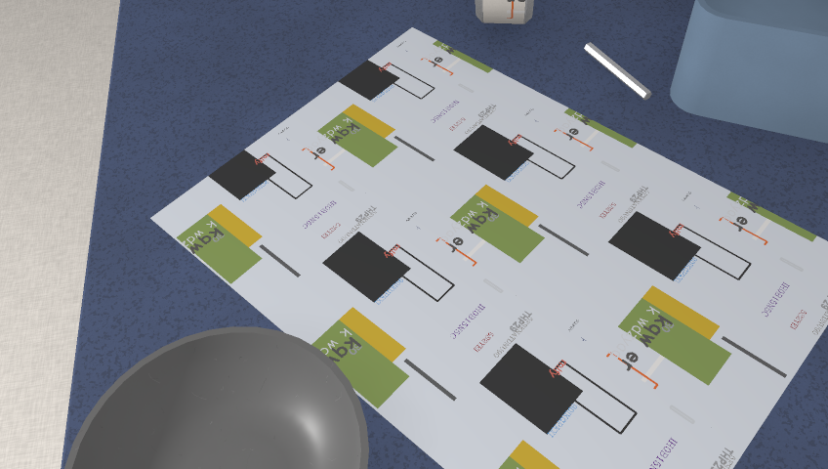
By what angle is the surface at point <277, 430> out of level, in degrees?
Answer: 0
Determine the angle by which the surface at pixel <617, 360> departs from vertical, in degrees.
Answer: 90
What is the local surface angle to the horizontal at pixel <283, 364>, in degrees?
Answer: 56
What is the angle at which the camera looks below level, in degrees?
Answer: 52
